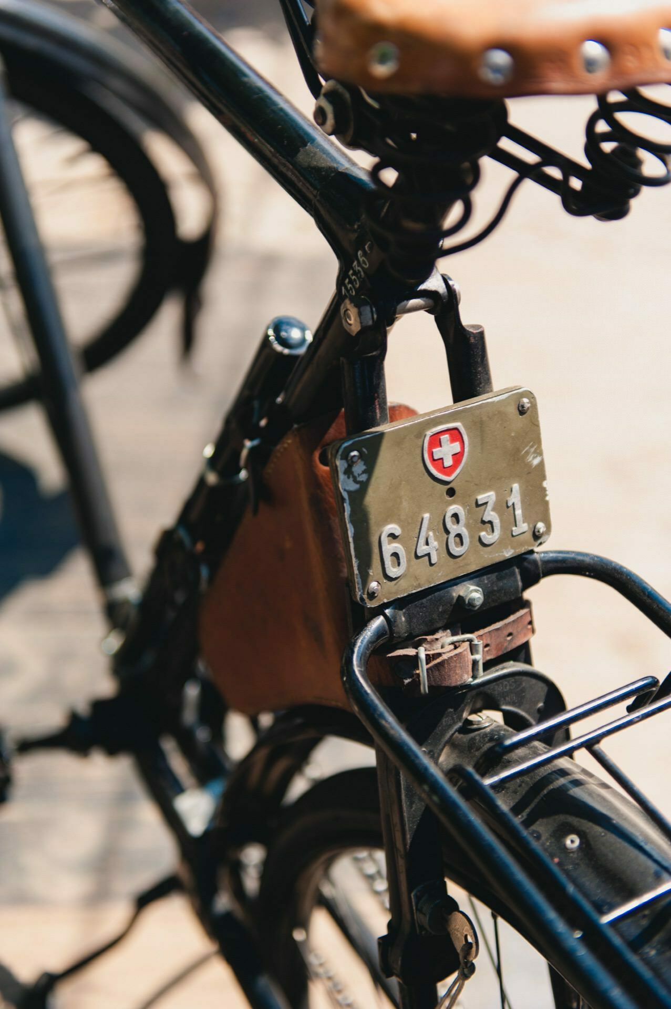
Range to the leather strap near x=460, y=653? (in centimeters) Roughly is fine. Reply in plain English.
=> Depth: 81cm.
Estimate the true distance between the brown leather bag near x=309, y=597 and the leather strap near x=460, y=653. (in centimeters) Roughly is fine. Reply in plain English.
=> That's roughly 13cm.
Can I get the width of the metal license plate? (in centimeters) Roughly is fine. Reply in plain English.
=> 12cm wide.
